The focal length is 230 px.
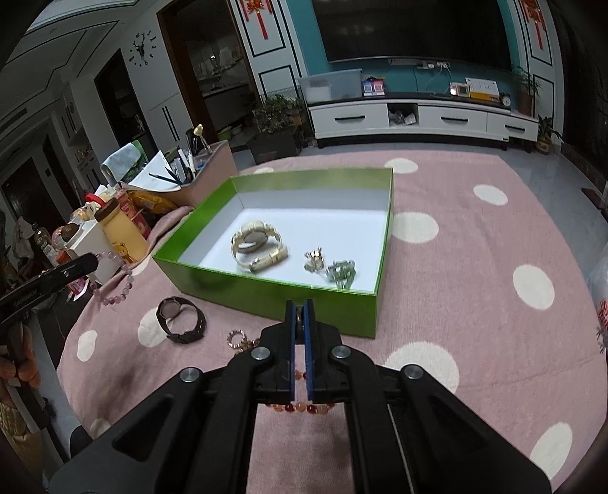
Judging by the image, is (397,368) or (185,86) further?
(185,86)

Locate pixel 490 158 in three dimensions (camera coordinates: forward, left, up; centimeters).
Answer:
(38.3, -44.4, 20.7)

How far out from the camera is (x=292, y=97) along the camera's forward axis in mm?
1797

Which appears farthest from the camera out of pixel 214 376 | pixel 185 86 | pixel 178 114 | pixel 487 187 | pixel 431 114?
pixel 178 114

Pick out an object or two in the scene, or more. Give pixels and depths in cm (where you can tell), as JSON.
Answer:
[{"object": "gold charm", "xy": [314, 260], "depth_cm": 27.9}, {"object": "cream watch", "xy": [258, 243], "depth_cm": 33.1}, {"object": "red bead bracelet", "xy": [300, 409]}, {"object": "black watch", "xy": [182, 317], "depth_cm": 27.2}, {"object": "green box", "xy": [266, 291], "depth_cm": 19.9}]

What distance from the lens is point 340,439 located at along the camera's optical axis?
5.44 inches

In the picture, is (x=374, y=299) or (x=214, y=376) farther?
(x=374, y=299)

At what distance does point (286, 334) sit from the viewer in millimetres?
94

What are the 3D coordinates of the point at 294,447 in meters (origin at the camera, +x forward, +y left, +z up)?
(0.140, 0.005, -0.165)

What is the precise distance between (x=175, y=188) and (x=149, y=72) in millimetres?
2775

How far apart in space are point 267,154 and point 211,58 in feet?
9.99

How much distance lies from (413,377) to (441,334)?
0.517 feet

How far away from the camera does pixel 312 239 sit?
324 mm

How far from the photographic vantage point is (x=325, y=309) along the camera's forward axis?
0.19 metres

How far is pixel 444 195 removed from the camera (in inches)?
13.04

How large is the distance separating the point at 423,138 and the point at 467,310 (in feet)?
5.90

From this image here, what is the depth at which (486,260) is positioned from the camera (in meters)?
0.22

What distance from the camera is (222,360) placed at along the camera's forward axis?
21.7 cm
